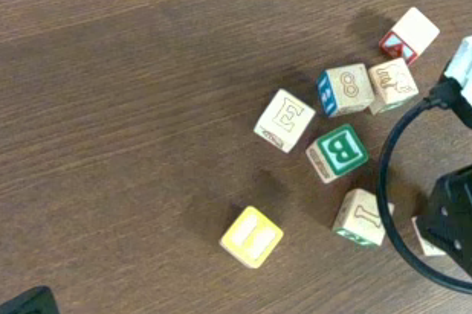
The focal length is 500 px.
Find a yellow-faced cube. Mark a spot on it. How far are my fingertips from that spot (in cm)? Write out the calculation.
Where the fingertips would meet: at (301, 312), depth ≈ 9.5 cm
Yellow-faced cube: at (249, 241), depth ≈ 32.0 cm
Forward = object depth - fingertip depth = 32.0 - 9.5 = 22.5 cm
Right of the fingertips ≈ -3.6 cm
Down from the fingertips ≈ 3.4 cm
Distance = √(forward² + right² + down²) = √(22.5² + (-3.6)² + 3.4²) = 23.0 cm
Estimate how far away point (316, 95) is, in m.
0.390
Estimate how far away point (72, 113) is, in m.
0.346
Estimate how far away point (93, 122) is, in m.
0.348
